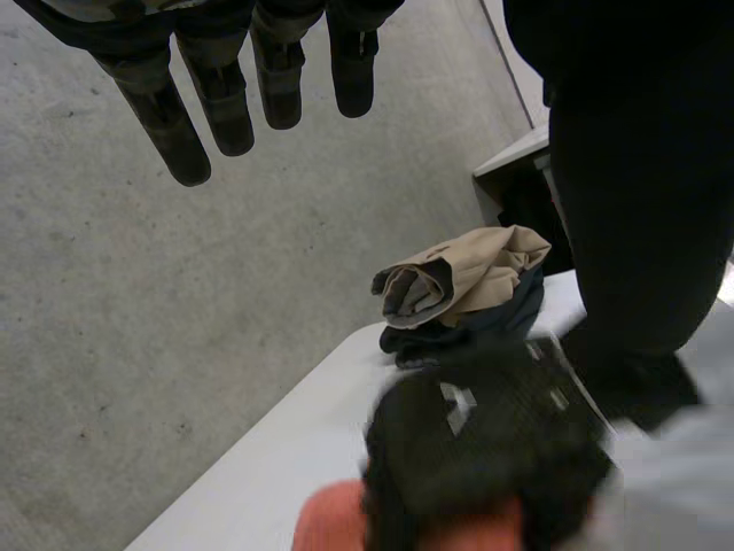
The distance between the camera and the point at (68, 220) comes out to 62.7 cm.
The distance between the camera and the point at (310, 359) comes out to 90.2 cm.
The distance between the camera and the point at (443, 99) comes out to 173.6 cm.
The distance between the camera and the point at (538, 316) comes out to 62.6 cm.
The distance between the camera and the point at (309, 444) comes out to 59.3 cm.
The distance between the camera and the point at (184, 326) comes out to 71.8 cm.
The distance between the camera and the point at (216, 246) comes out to 80.2 cm.
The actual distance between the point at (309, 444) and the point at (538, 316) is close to 35.8 cm.
